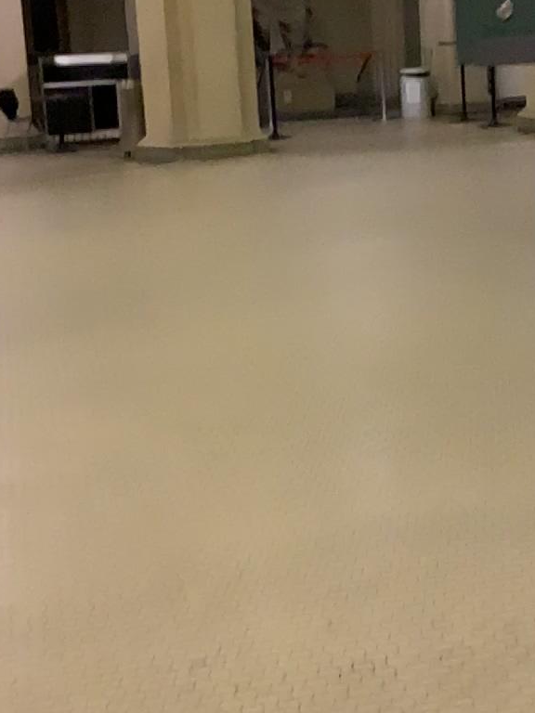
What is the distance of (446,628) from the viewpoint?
3.60 metres

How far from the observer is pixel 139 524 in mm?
4513

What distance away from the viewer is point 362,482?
4.73 metres

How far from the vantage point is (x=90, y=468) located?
16.6 ft

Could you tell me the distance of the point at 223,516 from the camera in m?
4.52
